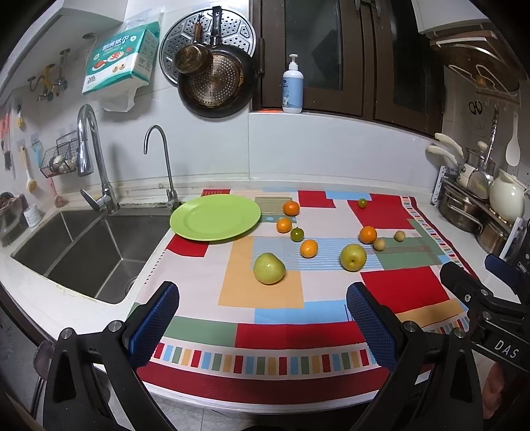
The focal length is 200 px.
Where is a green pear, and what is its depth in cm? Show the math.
Pixel: (269, 270)
Edge pixels: (256, 258), (279, 280)
Size in pixels = sqrt((279 - 256)**2 + (280 - 258)**2) = 32 px
Physical size ~ 4.9 cm
Distance from the camera = focal length * physical size / size in pixels = 200 * 4.9 / 32 = 30.6 cm
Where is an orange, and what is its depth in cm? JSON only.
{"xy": [368, 234], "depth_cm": 38.7}
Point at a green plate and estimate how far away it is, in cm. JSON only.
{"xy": [212, 217], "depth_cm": 49.0}
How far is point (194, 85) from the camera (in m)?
0.43
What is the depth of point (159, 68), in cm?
42.2
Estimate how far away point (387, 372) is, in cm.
17.2
